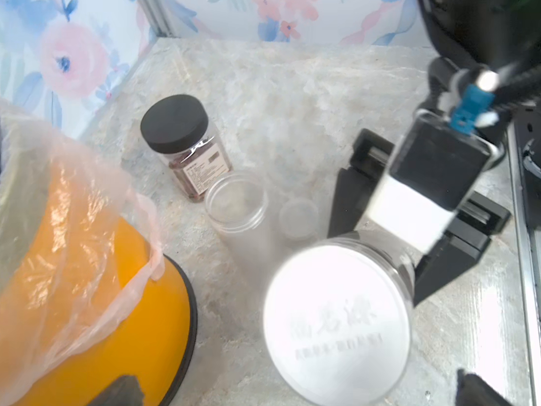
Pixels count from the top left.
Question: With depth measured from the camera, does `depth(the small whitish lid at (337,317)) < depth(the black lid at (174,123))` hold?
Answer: Yes.

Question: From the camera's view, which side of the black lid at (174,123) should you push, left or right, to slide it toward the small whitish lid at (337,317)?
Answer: Left.

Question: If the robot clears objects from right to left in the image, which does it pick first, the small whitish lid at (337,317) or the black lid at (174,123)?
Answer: The small whitish lid.

